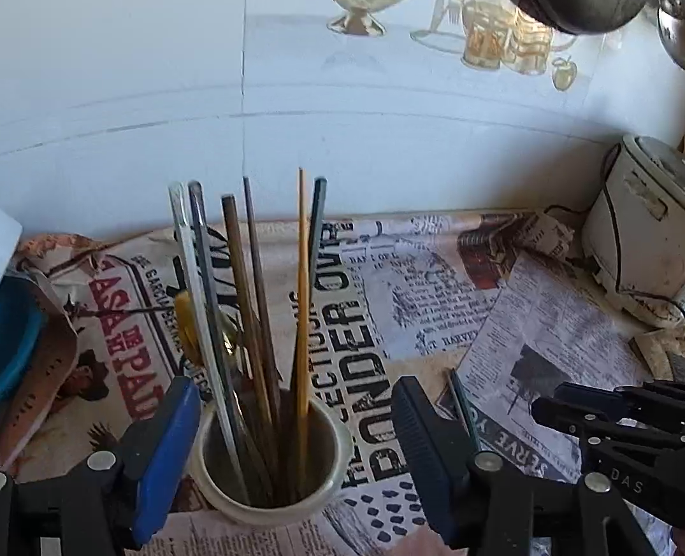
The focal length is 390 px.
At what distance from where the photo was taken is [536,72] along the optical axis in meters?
0.37

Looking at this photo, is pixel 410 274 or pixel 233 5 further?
pixel 410 274

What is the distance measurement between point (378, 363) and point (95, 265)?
0.959 ft

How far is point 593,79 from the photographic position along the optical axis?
399 mm

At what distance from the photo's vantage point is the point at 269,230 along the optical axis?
0.38 meters

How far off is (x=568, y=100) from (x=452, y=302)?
315 millimetres

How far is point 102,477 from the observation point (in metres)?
0.06

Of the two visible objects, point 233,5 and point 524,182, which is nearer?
point 233,5

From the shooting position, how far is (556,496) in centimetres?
7.0

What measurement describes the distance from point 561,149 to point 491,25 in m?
0.23

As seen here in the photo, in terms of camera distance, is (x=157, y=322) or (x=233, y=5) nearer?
(x=233, y=5)

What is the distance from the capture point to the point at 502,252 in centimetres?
52.3

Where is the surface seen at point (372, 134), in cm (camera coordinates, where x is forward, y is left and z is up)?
(38.1, -3.3, 14.6)

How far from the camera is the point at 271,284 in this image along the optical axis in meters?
0.41

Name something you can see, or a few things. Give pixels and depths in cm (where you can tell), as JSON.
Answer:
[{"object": "white ribbed cup", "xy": [271, 465], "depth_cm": 23.4}, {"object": "blue bowl", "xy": [3, 347], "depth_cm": 23.9}, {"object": "white rice cooker", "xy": [659, 232]}, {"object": "teal chopstick", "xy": [462, 404], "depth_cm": 34.4}, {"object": "white tiled wall", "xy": [105, 35], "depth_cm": 22.5}]

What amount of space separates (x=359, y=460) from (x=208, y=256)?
0.21 meters

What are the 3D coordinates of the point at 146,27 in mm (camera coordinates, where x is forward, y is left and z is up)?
(235, 148, 202)

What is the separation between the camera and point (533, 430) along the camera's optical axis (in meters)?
0.33
